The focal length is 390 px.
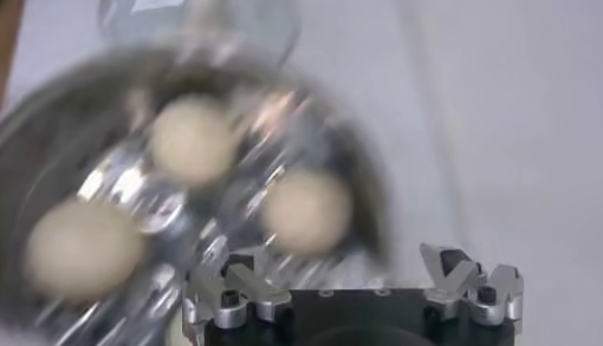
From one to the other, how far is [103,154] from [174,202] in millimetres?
77

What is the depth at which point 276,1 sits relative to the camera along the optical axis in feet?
2.072

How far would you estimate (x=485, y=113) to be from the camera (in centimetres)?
63.2

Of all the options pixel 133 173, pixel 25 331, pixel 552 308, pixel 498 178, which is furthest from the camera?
pixel 498 178

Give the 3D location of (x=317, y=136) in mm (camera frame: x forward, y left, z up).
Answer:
(363, -15, 34)

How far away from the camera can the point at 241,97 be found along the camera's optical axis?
36.6 centimetres

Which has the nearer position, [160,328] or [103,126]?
[160,328]

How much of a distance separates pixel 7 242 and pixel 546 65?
83.4cm

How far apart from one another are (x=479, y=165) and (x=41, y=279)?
0.559 metres

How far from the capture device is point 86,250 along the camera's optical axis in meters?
0.283

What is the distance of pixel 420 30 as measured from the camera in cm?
66.3

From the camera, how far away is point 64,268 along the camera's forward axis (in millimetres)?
280

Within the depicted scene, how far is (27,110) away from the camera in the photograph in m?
0.285

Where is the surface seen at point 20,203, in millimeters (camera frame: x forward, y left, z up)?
(320, 221, -24)

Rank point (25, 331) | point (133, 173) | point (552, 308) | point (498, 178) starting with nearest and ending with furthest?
point (25, 331) → point (133, 173) → point (552, 308) → point (498, 178)

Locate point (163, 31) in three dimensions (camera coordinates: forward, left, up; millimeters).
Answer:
(581, 202, 209)

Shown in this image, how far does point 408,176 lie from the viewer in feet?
1.855

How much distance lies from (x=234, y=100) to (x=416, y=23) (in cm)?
45.2

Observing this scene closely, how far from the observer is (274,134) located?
0.374 meters

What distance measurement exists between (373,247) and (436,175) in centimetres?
30.1

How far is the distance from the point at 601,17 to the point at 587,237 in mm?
483

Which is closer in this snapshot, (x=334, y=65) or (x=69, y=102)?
(x=69, y=102)

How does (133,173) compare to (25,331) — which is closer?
(25,331)
